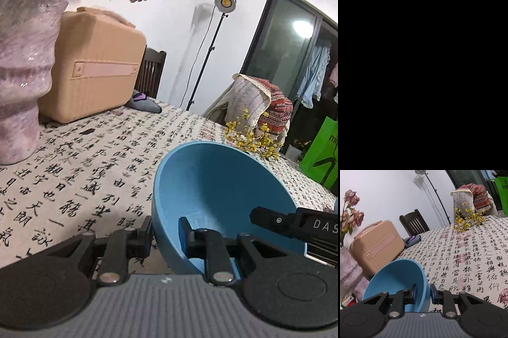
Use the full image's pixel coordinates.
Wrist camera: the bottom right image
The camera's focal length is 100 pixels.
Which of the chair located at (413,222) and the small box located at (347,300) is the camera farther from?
The chair
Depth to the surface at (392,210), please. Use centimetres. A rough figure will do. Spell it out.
Eighty-eight centimetres
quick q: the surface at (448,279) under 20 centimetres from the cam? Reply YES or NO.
NO
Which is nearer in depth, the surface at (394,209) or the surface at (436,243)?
The surface at (436,243)
